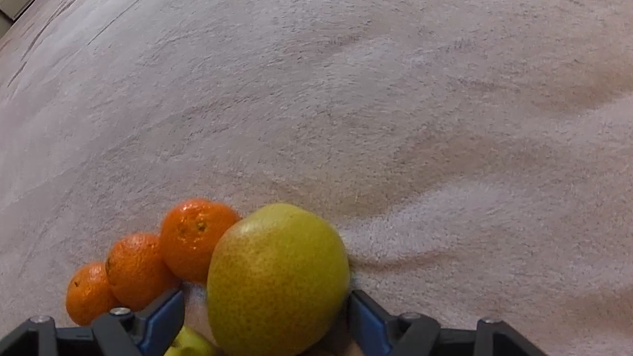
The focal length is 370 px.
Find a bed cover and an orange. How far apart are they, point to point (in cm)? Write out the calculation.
Bed cover: at (434, 65), depth ≈ 18.8 cm
Orange: at (193, 227), depth ≈ 18.2 cm
Gap across the image ≈ 16.3 cm
Depth gap = 18.8 - 18.2 = 0.6 cm
Distance = sqrt(gap across the image^2 + depth gap^2) = sqrt(16.3^2 + 0.6^2) = 16.3 cm
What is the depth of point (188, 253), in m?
0.18
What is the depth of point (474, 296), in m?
0.14
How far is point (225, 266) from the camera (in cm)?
14.5
